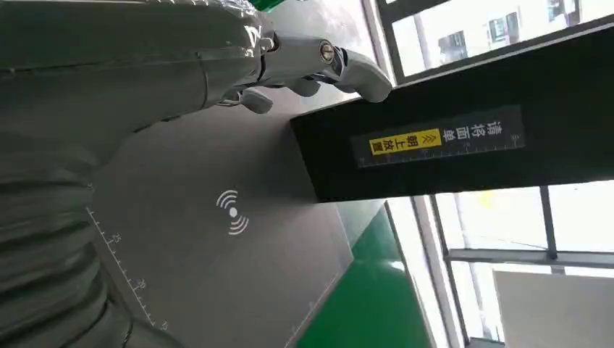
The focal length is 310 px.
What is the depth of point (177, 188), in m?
0.311
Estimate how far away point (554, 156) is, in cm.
31.4
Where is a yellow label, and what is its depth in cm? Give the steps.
Position in the image: (423, 139)
Endpoints: (371, 148), (440, 136)
Apparent span = sqrt((440 - 371)**2 + (148 - 136)**2) = 70 px
True span ~ 8.9 cm
Depth = focal length * true span / apparent span = 310 * 8.9 / 70 = 39.4 cm
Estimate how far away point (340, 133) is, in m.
0.439
